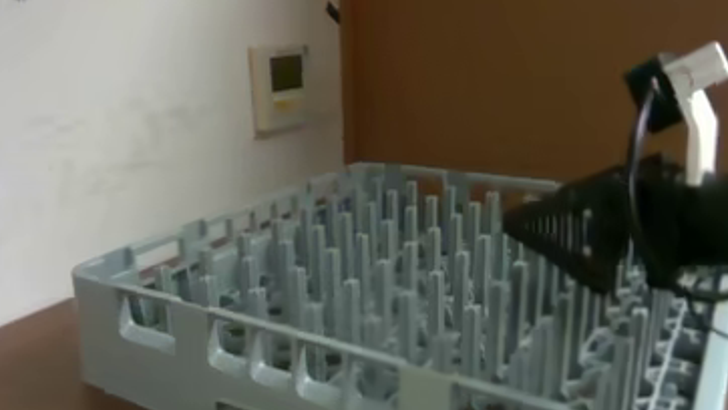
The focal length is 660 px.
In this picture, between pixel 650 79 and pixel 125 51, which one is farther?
pixel 125 51

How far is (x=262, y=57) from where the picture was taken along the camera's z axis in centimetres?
100.0

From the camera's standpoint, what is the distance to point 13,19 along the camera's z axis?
0.665 meters

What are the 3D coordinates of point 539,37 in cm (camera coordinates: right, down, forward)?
(27.2, -25.9, 102.7)

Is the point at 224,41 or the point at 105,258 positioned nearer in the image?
the point at 105,258

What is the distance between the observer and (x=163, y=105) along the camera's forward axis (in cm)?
84.9

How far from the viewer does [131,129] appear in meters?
0.807

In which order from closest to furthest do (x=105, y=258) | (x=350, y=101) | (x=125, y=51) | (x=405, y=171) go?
(x=105, y=258) → (x=125, y=51) → (x=405, y=171) → (x=350, y=101)

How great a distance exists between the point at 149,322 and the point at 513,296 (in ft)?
1.172

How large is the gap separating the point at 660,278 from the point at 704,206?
0.155ft

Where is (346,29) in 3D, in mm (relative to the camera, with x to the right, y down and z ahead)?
(-31, -314, 1194)

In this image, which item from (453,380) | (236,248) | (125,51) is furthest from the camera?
(125,51)

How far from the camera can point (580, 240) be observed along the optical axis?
1.255ft

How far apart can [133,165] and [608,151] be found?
2.270 ft

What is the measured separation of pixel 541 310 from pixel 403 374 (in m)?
0.292

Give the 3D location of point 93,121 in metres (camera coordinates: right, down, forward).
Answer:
(-0.311, -0.095, 0.756)

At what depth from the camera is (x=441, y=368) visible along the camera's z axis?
1.827ft

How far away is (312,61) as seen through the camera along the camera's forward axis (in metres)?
1.121

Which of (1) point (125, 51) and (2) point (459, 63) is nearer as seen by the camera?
(1) point (125, 51)

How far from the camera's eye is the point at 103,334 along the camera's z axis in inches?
20.87

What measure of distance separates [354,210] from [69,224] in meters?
0.338

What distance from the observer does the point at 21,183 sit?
2.248 feet

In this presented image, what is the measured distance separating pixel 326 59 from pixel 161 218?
1.494 feet
